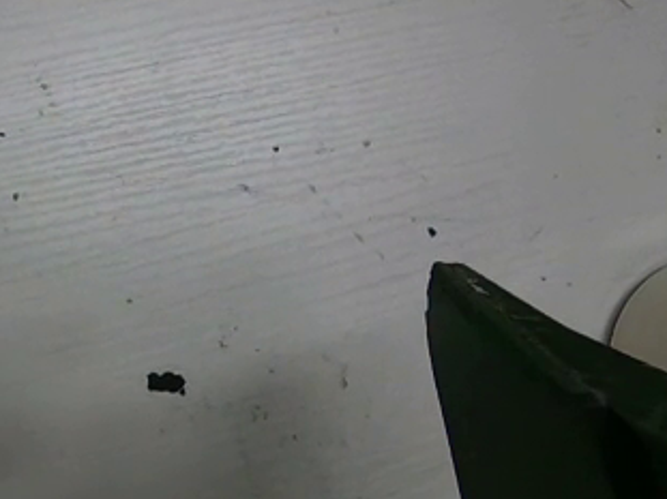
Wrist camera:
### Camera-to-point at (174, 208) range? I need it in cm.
Roughly 23.1 cm from the viewpoint.

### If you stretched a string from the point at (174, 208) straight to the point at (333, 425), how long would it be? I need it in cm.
Just about 7.4 cm.

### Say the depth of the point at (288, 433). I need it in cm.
Its depth is about 23.6 cm.

